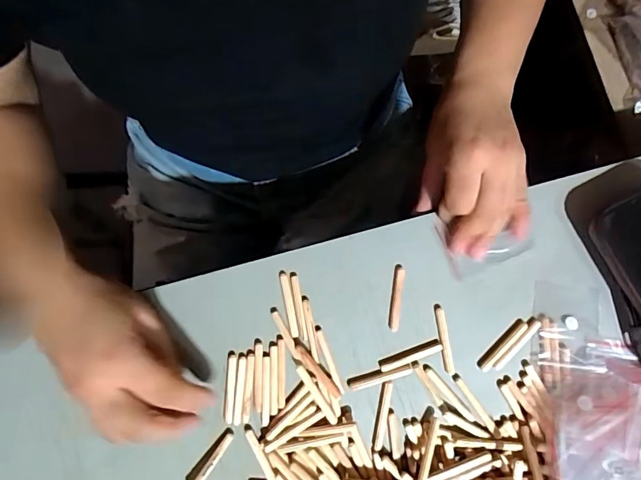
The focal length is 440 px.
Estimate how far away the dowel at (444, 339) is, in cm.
33.8
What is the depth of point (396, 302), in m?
0.34
